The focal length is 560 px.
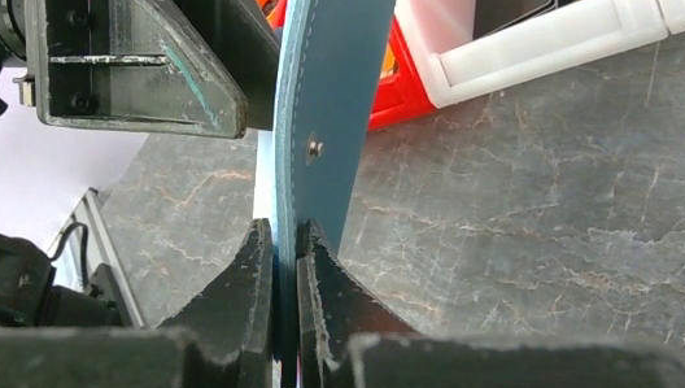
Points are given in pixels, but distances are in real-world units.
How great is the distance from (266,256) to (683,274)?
0.635 ft

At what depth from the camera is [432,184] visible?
0.344 meters

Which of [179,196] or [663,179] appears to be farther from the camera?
[179,196]

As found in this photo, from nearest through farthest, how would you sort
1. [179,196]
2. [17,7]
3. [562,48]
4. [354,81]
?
[354,81] < [17,7] < [562,48] < [179,196]

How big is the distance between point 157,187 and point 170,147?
5.4 cm

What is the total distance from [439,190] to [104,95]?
206mm

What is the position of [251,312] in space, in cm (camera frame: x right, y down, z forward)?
(-1.4, 1.8, 8.5)

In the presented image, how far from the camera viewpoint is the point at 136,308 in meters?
0.528

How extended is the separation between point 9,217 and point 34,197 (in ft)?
0.137

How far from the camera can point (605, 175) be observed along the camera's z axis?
0.898 feet

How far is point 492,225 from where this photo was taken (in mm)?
304

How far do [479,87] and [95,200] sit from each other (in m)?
0.610

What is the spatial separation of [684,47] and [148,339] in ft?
1.008

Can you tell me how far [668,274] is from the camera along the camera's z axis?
238mm

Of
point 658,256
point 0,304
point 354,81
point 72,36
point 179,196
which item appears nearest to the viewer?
point 354,81

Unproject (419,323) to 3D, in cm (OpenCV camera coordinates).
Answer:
(4.0, 6.9, 30.7)

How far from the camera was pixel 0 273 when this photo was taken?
44.7 centimetres

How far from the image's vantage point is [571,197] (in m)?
0.281

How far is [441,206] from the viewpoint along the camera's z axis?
33.2 cm

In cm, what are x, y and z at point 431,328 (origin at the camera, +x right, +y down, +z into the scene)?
(4.5, 7.0, 30.1)

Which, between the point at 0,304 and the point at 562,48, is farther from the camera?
the point at 0,304

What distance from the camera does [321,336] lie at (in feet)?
0.247

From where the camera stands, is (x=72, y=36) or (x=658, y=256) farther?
(x=658, y=256)
